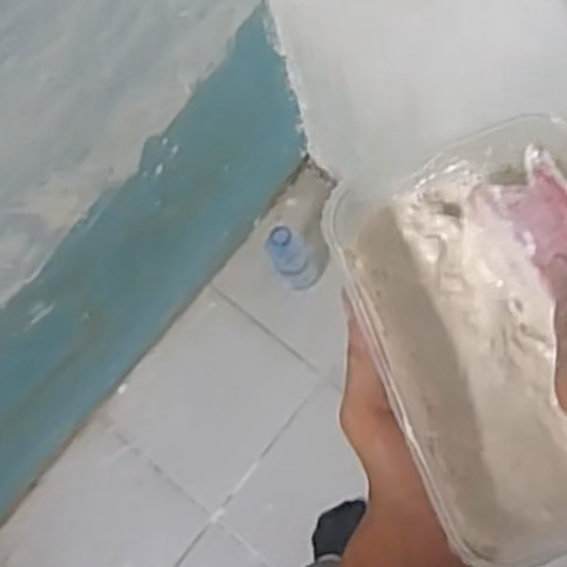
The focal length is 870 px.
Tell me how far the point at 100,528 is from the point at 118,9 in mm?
1016

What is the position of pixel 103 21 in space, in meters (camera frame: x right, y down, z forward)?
(-0.172, -0.251, 0.834)

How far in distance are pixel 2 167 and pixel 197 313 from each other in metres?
0.803

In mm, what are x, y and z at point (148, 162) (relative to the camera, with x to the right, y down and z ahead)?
(-173, -156, 1125)

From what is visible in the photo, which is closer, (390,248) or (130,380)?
(390,248)

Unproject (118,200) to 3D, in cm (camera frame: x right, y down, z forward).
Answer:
(-21.1, -10.7, 112.8)

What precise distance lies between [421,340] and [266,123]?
1006 millimetres

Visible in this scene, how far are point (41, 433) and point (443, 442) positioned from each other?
1.173 metres

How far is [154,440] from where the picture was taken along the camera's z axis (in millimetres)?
1591

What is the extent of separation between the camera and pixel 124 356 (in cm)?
154.2

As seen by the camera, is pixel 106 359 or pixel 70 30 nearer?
pixel 70 30

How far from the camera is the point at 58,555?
5.108 feet

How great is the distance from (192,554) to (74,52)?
39.61 inches

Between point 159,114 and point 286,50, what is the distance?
246 millimetres

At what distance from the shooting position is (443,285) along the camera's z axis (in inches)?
15.75

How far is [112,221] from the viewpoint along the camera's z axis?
114.8 centimetres

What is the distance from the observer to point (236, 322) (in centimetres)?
161.0

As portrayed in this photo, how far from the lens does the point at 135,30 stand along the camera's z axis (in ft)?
2.945

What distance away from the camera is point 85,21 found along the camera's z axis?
80.9 cm

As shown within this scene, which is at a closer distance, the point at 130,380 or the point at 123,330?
the point at 123,330

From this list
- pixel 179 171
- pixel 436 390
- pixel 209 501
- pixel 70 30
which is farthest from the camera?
pixel 209 501

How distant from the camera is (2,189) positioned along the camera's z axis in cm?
88.6

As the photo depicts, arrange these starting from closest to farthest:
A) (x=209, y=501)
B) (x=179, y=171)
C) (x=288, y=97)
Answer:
(x=179, y=171)
(x=288, y=97)
(x=209, y=501)
